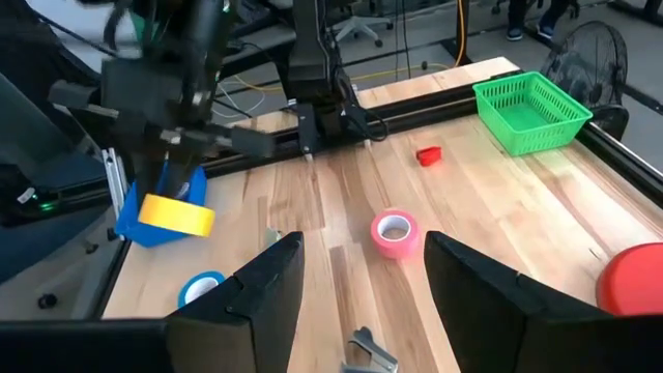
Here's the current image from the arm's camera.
Question: Which one's closer to the fingers, the blue tape roll at (x=210, y=275) or the yellow tape roll at (x=171, y=213)? Answer in JSON.
Answer: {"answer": "yellow tape roll"}

Question: How far does the arm still need to advance before the fingertips are even with the pink tape roll at (x=395, y=219), in millimetres? Answer in JSON.
Answer: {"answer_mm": 309}

Question: What lateral offset do the fingertips have to make up to be aligned with the pink tape roll at (x=395, y=219), in millimetres? Answer in JSON. Positive means right.
Answer: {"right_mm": 66}

